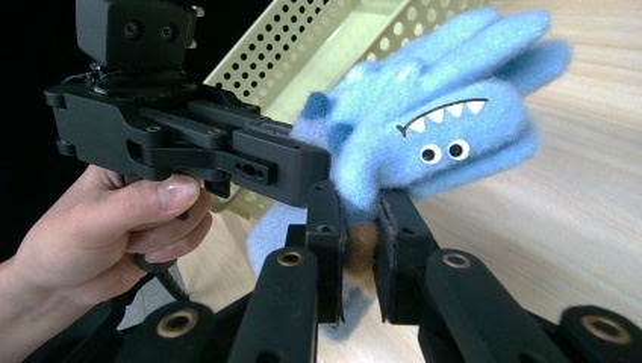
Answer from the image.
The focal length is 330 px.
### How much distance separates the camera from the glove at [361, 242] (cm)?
9.2 centimetres.

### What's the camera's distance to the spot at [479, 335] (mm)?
47 millimetres.

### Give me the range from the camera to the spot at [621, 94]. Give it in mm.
199 millimetres.

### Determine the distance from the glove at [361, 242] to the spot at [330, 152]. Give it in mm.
37 millimetres.

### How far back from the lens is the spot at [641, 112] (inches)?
7.4 inches.

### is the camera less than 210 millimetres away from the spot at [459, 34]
Yes.

